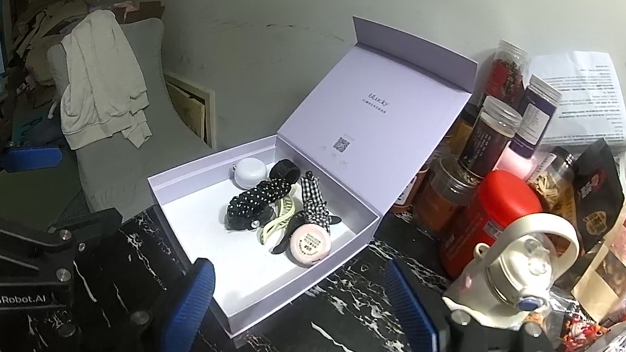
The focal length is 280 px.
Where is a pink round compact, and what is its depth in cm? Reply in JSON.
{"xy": [310, 246], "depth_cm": 32.6}
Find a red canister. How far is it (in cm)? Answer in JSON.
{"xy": [502, 199], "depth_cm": 26.4}
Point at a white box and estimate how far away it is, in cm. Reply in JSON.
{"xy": [395, 94], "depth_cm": 37.9}
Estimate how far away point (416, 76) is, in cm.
37.2
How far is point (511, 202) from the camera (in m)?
0.26
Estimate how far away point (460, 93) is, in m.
0.33
